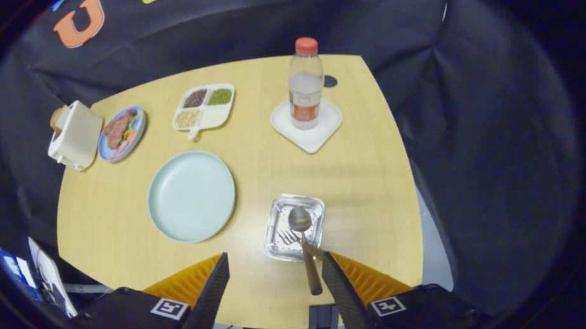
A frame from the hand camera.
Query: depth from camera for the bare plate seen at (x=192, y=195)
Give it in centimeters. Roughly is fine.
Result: Around 38 centimeters.
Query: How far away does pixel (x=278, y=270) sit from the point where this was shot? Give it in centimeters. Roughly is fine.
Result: Around 31 centimeters.
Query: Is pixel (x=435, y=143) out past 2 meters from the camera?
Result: No.
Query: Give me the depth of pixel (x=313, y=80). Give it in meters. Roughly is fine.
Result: Around 0.29 meters.
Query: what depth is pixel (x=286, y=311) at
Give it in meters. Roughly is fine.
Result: Around 0.27 meters.
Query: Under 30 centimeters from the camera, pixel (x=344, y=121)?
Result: No.
